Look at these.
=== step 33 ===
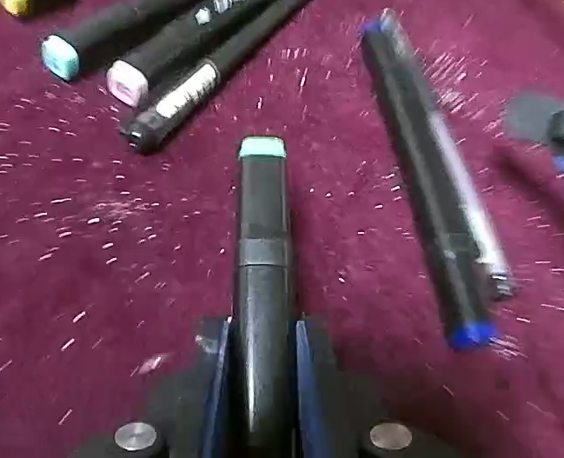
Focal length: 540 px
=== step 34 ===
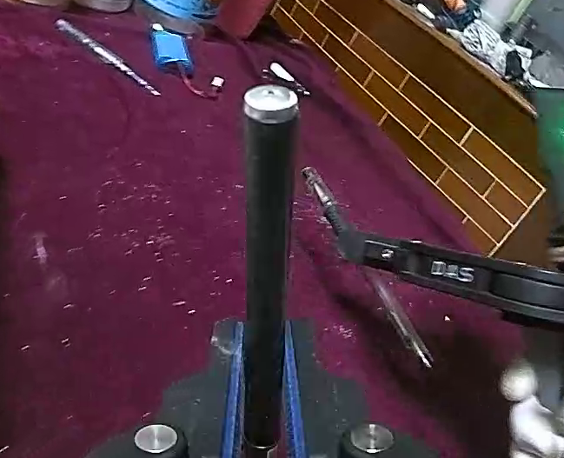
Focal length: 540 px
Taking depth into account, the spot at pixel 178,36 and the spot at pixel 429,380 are 41 centimetres apart.
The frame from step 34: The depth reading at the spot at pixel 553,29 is 108 centimetres.
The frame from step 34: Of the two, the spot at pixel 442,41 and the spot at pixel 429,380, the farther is the spot at pixel 442,41.
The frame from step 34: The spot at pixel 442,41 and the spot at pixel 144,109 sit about 86 centimetres from each other.
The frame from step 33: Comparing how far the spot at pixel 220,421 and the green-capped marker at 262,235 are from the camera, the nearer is the spot at pixel 220,421.
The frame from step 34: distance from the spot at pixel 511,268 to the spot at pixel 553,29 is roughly 114 centimetres
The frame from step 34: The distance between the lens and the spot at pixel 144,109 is 42 centimetres.
